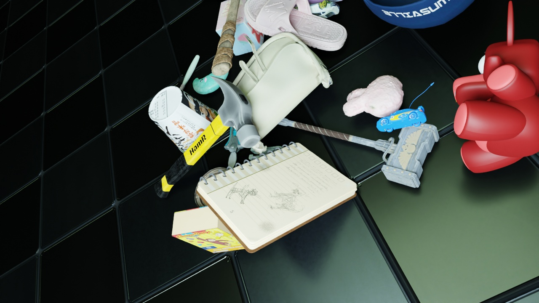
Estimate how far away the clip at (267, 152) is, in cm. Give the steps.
Edges: (248, 159), (282, 146)
Real size across the view ≈ 7.1 cm
Apparent size = sqrt((282 - 248)^2 + (159 - 146)^2) = 36 px
Focal length ≈ 390 px
Depth = focal length * real size / apparent size = 390 * 7.1 / 36 = 76.9 cm
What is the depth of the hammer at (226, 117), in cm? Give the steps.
Edges: (226, 80), (164, 197)
Real size across the view ≈ 26.5 cm
Apparent size = sqrt((226 - 164)^2 + (197 - 80)^2) = 132 px
Depth = focal length * real size / apparent size = 390 * 26.5 / 132 = 78.3 cm
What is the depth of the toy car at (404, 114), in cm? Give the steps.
Edges: (376, 124), (433, 84)
Real size across the view ≈ 11.1 cm
Apparent size = sqrt((433 - 376)^2 + (124 - 84)^2) = 70 px
Depth = focal length * real size / apparent size = 390 * 11.1 / 70 = 61.8 cm
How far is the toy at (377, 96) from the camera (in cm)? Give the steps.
Edges: (345, 114), (402, 84)
Real size across the view ≈ 11.5 cm
Apparent size = sqrt((402 - 345)^2 + (114 - 84)^2) = 64 px
Depth = focal length * real size / apparent size = 390 * 11.5 / 64 = 70.1 cm
